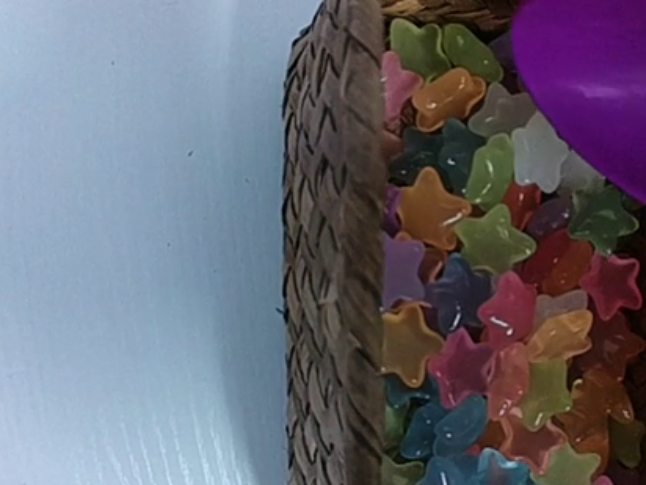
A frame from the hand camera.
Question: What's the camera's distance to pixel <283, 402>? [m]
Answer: 0.151 metres.

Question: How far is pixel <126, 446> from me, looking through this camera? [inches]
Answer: 5.7 inches.

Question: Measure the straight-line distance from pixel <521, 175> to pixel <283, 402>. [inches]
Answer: 3.6 inches.

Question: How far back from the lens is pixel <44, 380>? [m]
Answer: 0.141 metres.

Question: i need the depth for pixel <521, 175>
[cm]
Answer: 13.0 centimetres.

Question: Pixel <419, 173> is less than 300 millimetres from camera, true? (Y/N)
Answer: Y.

